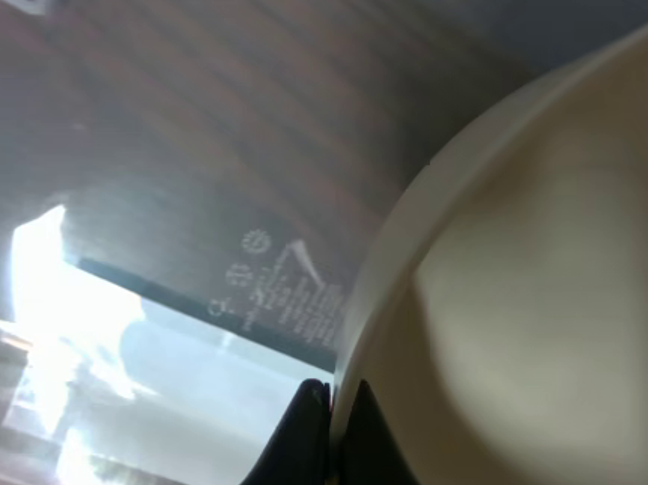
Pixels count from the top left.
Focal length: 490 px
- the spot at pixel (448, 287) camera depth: 134 mm
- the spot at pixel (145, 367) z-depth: 193 mm
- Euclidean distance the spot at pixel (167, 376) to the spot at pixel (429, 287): 118 mm
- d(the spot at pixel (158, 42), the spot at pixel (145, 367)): 122 mm
